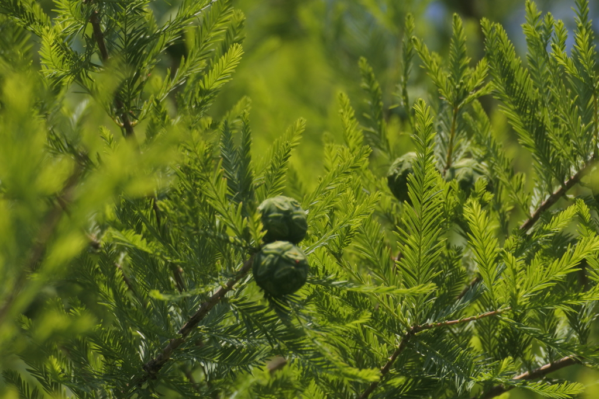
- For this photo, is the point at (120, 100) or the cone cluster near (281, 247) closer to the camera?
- The cone cluster near (281, 247), by the look of it.
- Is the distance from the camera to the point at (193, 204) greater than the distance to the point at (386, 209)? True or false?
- False
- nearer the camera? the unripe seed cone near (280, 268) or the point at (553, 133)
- Looks like the unripe seed cone near (280, 268).
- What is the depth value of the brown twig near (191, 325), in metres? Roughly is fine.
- 0.37 m.
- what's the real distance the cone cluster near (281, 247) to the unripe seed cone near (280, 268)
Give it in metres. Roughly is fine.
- I get 0.01 m.
